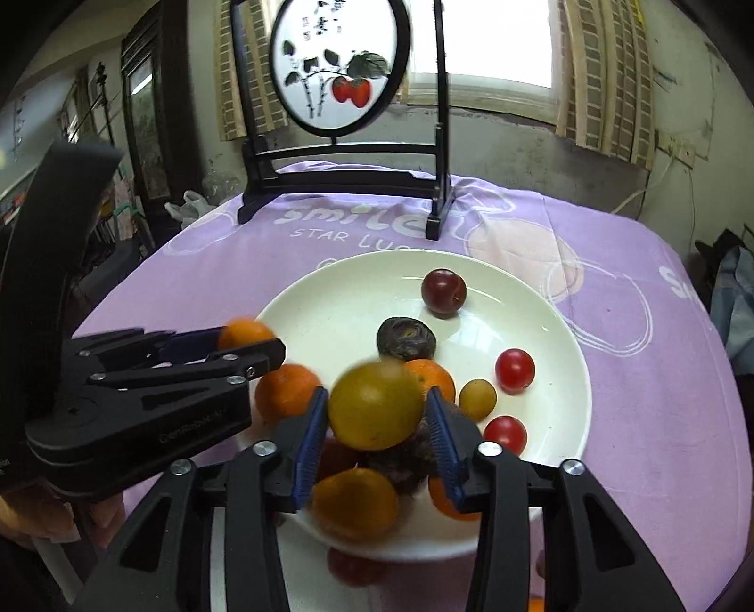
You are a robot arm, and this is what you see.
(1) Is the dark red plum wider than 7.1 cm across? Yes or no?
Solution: No.
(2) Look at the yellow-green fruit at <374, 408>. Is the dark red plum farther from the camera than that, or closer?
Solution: Farther.
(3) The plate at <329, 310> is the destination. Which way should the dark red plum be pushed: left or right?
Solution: Left.
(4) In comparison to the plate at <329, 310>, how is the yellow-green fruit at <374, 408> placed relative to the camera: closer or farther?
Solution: Closer.
